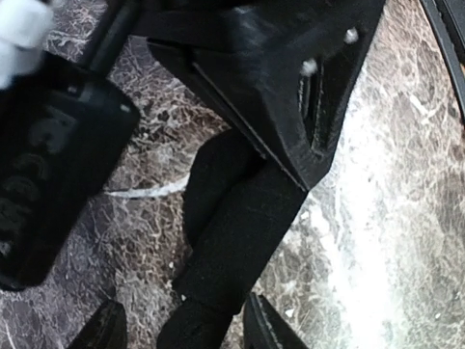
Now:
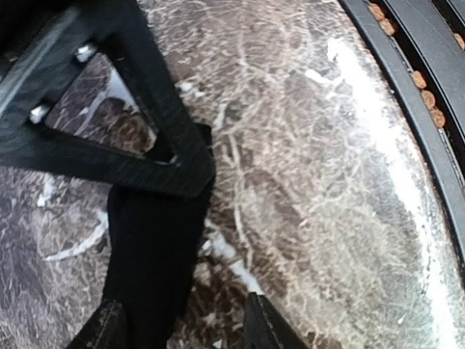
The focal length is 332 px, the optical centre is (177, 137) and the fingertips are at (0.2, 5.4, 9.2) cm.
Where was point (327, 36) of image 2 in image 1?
[430, 75]
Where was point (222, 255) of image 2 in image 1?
[316, 228]
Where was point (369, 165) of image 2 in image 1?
[442, 184]
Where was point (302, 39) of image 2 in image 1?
[412, 70]
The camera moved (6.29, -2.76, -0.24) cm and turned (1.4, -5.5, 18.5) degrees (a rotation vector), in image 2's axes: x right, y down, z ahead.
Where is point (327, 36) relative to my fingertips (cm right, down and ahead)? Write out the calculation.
Match in image 1: (430, 75)
Lens distortion: too large to triangulate
Depth by eye ≈ 12.6 cm
Right of the camera ≈ 6.4 cm
Down from the camera ≈ -4.3 cm
Offset = (right, down, depth) − fingertips = (6.4, -4.3, 12.6) − (0.2, 5.4, 9.2) = (6.2, -9.7, 3.4) cm
If I closed now, would that point be between the fingertips? no
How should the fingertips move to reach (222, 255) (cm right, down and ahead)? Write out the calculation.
Match in image 1: (316, 228)
Lens distortion: too large to triangulate
Depth by eye ≈ 12.3 cm
Right of the camera ≈ 1.8 cm
Down from the camera ≈ 4.6 cm
Offset = (right, down, depth) − fingertips = (1.8, 4.6, 12.3) − (0.2, 5.4, 9.2) = (1.6, -0.8, 3.1) cm
If I closed now, would that point be between the fingertips? no
